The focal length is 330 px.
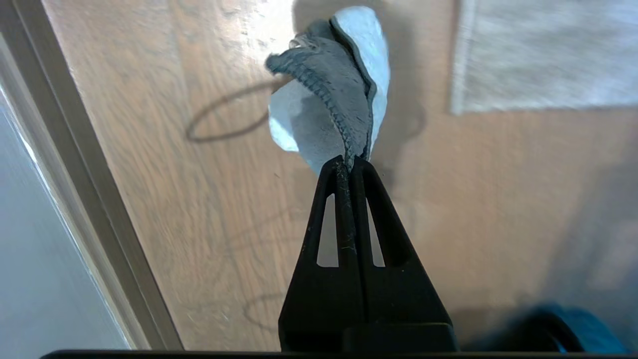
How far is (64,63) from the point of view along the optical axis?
1.064 ft

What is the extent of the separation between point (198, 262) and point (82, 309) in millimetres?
138

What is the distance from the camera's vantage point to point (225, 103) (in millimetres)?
352

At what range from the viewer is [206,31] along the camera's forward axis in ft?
1.040

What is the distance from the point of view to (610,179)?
1.327ft

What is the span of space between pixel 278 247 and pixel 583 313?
441 mm

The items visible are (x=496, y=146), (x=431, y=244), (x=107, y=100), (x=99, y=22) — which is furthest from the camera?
(x=431, y=244)

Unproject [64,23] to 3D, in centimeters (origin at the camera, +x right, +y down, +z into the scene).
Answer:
(-24.4, -15.6, 31.0)

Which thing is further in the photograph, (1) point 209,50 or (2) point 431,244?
(2) point 431,244

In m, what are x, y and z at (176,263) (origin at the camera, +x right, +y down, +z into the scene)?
(-0.201, 0.109, 0.457)

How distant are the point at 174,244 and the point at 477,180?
1.322 ft

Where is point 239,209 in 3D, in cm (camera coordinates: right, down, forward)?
(-10.2, 3.0, 41.8)

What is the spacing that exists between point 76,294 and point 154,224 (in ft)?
0.363

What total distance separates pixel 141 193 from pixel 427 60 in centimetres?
36.5

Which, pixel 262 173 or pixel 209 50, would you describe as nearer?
pixel 209 50

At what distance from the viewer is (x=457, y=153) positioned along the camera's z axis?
0.386m

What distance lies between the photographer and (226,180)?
397mm

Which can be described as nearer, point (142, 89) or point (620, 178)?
point (142, 89)

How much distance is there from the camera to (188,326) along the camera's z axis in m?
0.521

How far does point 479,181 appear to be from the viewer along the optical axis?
40.4cm

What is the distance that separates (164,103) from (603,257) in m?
0.617

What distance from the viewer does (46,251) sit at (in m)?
0.312

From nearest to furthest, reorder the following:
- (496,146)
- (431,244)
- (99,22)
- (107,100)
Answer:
(99,22) → (107,100) → (496,146) → (431,244)
